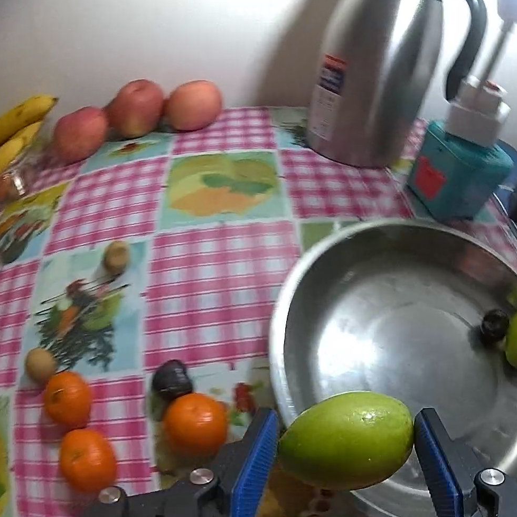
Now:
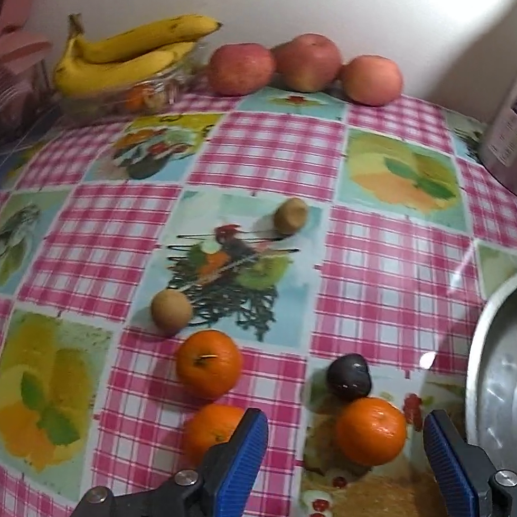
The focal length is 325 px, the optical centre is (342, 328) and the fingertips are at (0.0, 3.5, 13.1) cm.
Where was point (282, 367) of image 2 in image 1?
[125, 388]
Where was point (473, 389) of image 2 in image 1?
[279, 363]
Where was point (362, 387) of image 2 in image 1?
[180, 387]
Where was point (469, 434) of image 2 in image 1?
[282, 407]
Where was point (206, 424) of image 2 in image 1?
[67, 452]
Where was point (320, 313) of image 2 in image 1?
[149, 334]
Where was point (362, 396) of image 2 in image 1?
[183, 395]
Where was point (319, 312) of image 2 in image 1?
[148, 333]
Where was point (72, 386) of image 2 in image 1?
out of view
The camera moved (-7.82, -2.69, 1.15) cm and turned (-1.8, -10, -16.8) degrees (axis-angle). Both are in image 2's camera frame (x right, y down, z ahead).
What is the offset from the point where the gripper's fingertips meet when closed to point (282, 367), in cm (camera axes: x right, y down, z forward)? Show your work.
Match in image 1: (125, 388)
Lens distortion: too large to triangulate
Estimated depth ≈ 18.5 cm
Right of the camera = (x - centre x) * depth / focal length = (282 - 342) * 18.5 / 325 = -3.4 cm
Down from the camera = (y - centre y) * depth / focal length = (367 - 328) * 18.5 / 325 = 2.2 cm
Offset = (right, down, depth) - fingertips = (-3.4, 2.2, 18.5) - (0.0, 3.5, 13.1) = (-3.4, -1.3, 5.4) cm
Between the fingers? no
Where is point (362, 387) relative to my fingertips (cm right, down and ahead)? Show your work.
Match in image 1: (180, 387)
Lens distortion: too large to triangulate
Estimated depth ≈ 17.1 cm
Right of the camera = (x - centre x) * depth / focal length = (362 - 342) * 17.1 / 325 = 1.1 cm
Down from the camera = (y - centre y) * depth / focal length = (387 - 328) * 17.1 / 325 = 3.1 cm
Offset = (right, down, depth) - fingertips = (1.1, 3.1, 17.1) - (0.0, 3.5, 13.1) = (1.1, -0.4, 4.0) cm
Between the fingers? no
